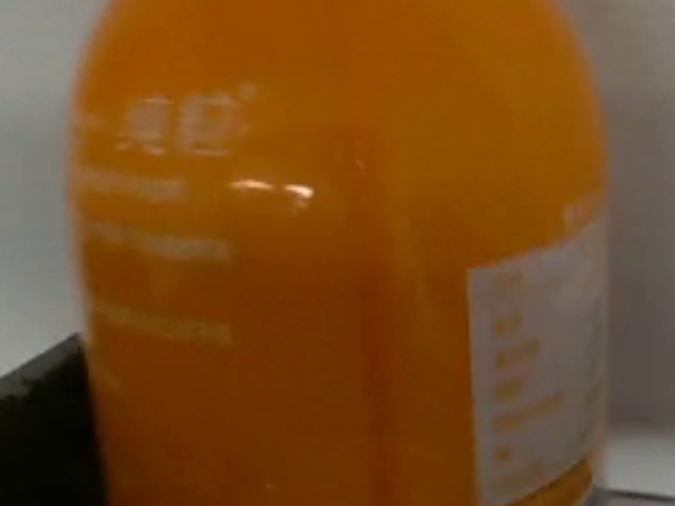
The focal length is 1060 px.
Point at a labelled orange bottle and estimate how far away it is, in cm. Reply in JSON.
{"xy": [341, 156], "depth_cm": 9.2}
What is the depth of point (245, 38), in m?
0.10
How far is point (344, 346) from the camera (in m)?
0.09
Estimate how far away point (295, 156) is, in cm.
9.2
